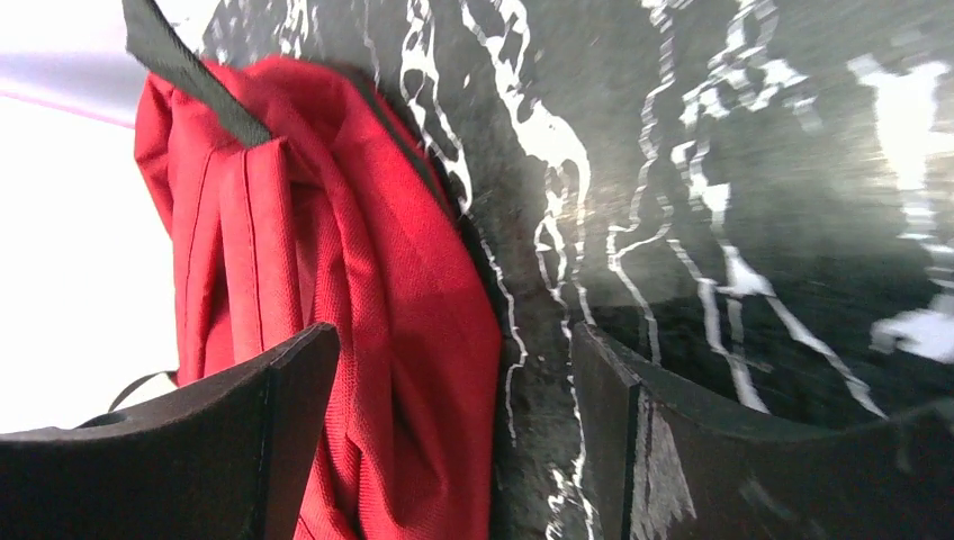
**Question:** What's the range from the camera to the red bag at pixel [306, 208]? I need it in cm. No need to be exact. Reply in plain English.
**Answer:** I'd estimate 18 centimeters.

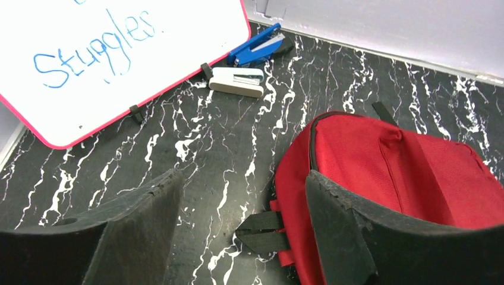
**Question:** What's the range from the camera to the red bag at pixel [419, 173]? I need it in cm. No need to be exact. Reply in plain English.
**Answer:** I'd estimate 38 centimeters.

